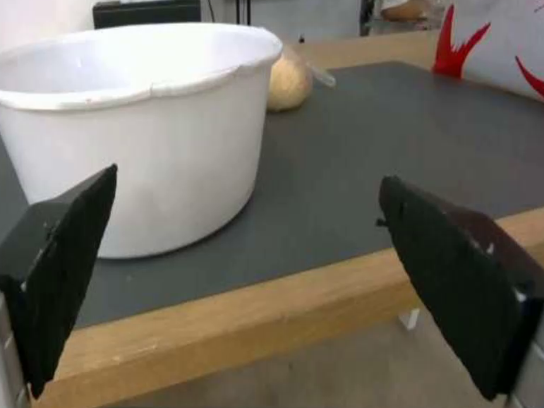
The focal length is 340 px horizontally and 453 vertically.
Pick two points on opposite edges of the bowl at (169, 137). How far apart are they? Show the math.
True size ≈ 17.5 cm
Edges: (9, 156), (263, 126)
Size in pixels = √((263 - 9)² + (156 - 126)²) = 256 px
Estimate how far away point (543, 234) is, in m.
0.256
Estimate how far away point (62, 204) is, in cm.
9.9
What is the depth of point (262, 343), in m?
0.216
